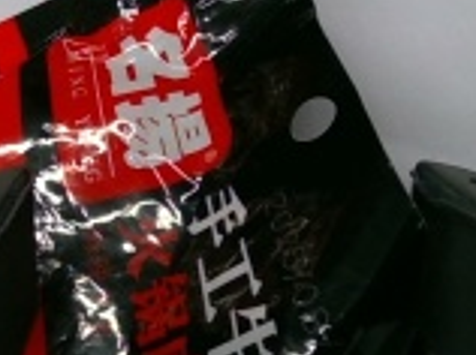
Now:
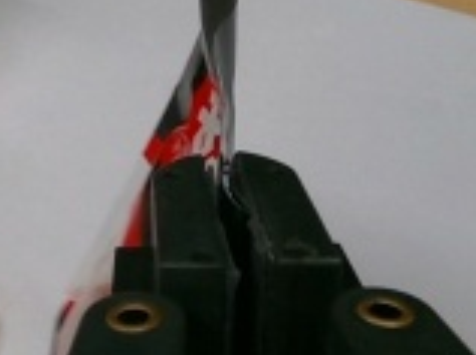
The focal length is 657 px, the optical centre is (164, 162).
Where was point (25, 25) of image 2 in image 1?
out of view
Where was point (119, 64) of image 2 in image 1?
out of view
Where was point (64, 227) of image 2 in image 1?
out of view
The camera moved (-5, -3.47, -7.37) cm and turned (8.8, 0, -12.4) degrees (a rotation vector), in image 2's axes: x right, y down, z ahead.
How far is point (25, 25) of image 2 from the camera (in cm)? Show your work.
Match in image 1: out of view, so can't triangulate
Depth by eye ~ 35.8 cm
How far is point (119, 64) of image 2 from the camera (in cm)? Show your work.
Match in image 1: out of view, so can't triangulate
Depth by eye ~ 32.1 cm
